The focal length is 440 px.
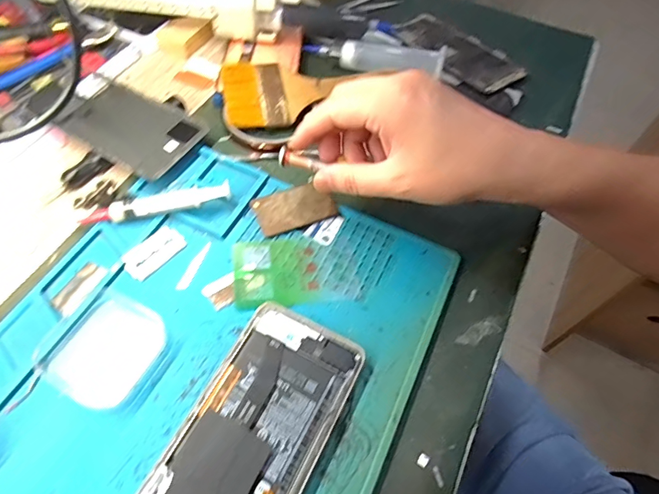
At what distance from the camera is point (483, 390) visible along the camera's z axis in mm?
279

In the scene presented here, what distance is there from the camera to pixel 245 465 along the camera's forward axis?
232 mm

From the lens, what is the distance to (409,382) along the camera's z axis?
27.5 centimetres

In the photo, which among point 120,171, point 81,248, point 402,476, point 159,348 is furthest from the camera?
point 120,171

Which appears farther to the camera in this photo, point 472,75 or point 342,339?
point 472,75

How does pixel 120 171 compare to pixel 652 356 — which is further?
pixel 652 356

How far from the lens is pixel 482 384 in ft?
0.919

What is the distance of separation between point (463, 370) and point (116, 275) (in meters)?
0.235

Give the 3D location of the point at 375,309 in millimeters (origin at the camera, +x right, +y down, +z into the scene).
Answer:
(30, 42, 300)

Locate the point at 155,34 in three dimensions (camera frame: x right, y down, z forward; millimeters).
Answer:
(-179, -217, 444)

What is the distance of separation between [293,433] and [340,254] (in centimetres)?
12.8

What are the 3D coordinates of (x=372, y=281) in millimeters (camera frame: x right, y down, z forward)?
(29, 24, 312)

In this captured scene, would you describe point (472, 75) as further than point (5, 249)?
Yes

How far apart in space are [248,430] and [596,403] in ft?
3.640

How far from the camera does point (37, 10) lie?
1.350 feet

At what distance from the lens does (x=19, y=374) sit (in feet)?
0.823

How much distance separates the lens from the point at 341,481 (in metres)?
0.240

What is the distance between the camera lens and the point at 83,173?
0.341m

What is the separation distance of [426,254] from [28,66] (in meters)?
0.399

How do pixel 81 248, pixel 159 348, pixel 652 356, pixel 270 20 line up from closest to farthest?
pixel 159 348 < pixel 81 248 < pixel 270 20 < pixel 652 356

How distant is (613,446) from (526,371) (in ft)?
0.729

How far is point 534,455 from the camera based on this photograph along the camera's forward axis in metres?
0.498

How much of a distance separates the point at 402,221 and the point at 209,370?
17.6 centimetres
